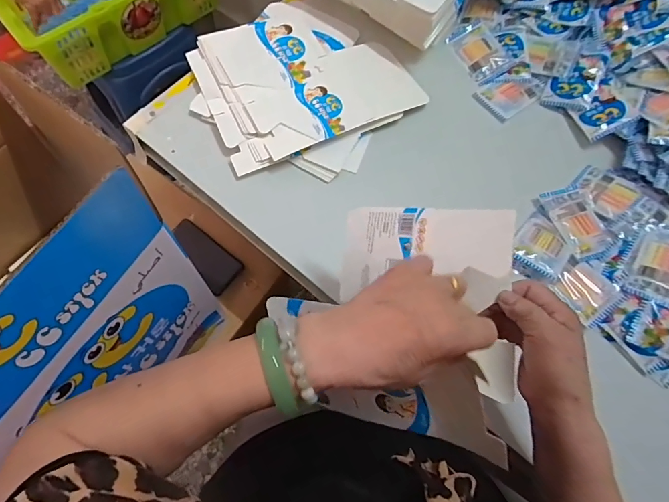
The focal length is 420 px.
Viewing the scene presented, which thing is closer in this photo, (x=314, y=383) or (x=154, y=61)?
(x=314, y=383)

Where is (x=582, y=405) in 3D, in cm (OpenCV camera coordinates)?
(20.7, 13.0, 37.2)

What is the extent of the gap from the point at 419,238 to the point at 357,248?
64 mm

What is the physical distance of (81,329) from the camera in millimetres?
361

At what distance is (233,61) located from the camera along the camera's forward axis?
0.607m

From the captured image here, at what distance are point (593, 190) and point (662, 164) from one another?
0.263 feet

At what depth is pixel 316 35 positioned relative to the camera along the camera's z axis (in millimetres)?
664

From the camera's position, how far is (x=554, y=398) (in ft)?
1.224

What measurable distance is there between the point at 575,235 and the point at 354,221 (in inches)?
12.60

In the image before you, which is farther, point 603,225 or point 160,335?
point 603,225

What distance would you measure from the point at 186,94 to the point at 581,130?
58.1 centimetres

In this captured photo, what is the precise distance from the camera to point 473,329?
11.64 inches

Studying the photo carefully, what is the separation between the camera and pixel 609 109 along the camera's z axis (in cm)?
62.3

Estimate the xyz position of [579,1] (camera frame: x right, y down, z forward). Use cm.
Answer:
(38.4, -39.5, 69.7)

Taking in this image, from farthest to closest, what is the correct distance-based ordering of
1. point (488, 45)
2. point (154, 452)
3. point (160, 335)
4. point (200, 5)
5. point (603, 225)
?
point (200, 5), point (488, 45), point (603, 225), point (160, 335), point (154, 452)

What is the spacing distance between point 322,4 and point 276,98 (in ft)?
0.828

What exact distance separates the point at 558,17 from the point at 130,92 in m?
0.902

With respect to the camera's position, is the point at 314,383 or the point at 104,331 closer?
the point at 314,383

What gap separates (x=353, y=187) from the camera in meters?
0.585

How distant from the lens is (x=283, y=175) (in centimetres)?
58.4

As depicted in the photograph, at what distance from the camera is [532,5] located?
69.2 cm

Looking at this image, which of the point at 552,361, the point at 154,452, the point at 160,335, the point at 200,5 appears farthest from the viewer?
the point at 200,5

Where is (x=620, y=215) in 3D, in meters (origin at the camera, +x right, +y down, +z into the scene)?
(0.366, -0.046, 0.575)
